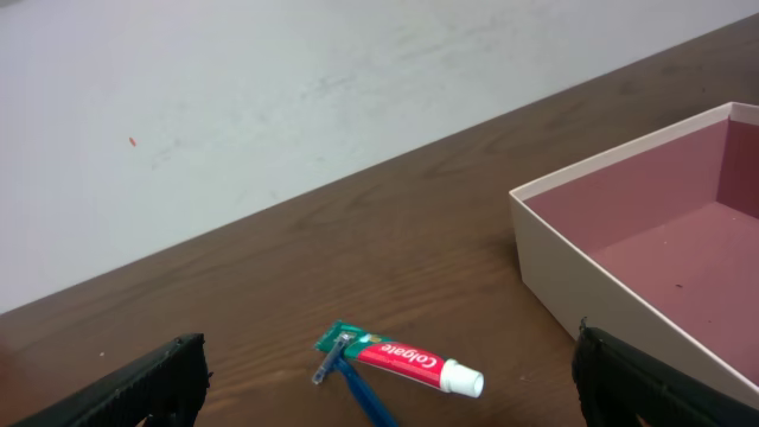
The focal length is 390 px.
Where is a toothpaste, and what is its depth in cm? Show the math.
Pixel: (372, 349)
Opposite edges: (396, 373), (406, 345)
Size in pixels = √((406 - 396)² + (373 - 345)²) = 30 px
True size ≈ 2.1 cm
Distance from the camera = focal length × true size / size in pixels = 390 × 2.1 / 30 = 27.3 cm
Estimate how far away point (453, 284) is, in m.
0.353
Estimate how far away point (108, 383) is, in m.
0.068
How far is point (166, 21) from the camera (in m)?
0.489
